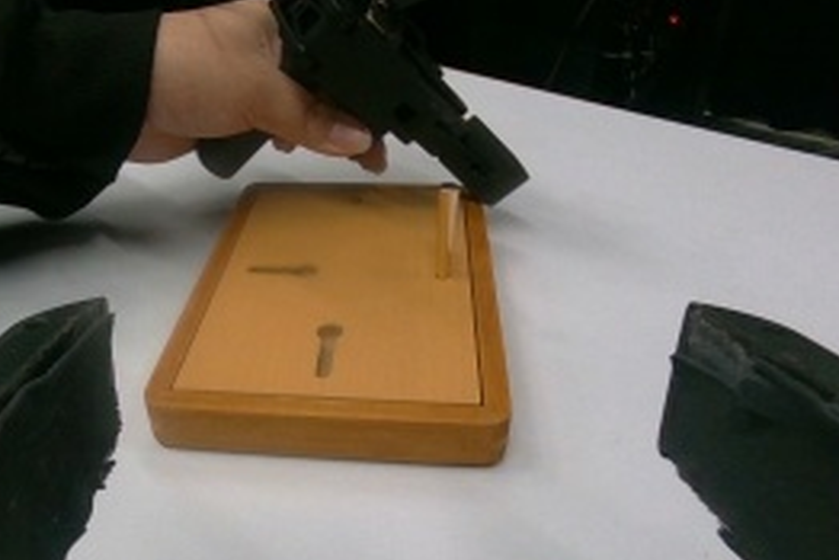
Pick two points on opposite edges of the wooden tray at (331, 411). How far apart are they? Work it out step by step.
Actual size: about 12.2 cm
Edges: (180, 317), (500, 328)
Size in pixels = sqrt((500 - 180)^2 + (328 - 317)^2) = 320 px
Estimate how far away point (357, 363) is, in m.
0.245
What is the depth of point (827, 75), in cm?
166.4
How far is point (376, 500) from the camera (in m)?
0.221
